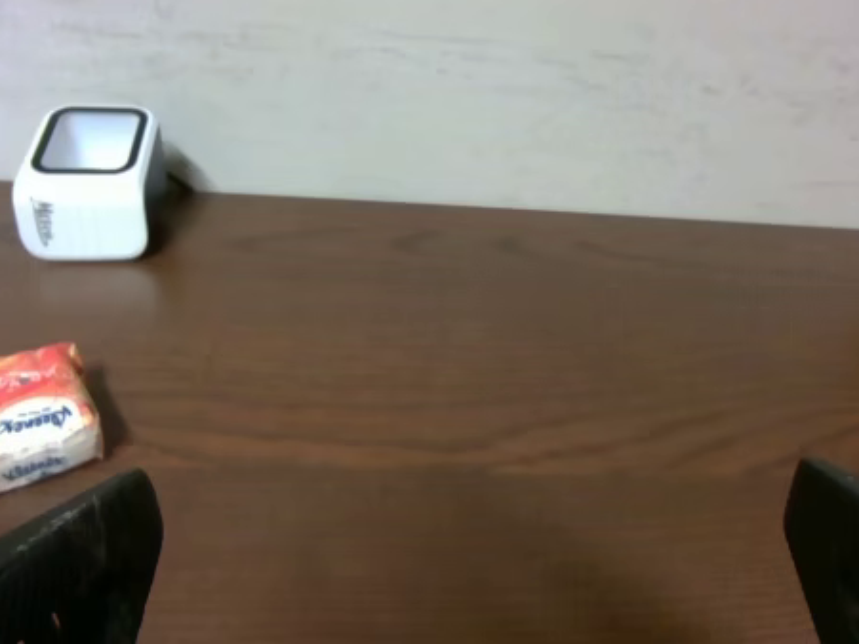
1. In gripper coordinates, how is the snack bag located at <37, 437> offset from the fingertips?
left by 19.4cm, down by 10.2cm, forward by 15.4cm
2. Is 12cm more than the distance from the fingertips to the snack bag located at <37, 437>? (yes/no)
no
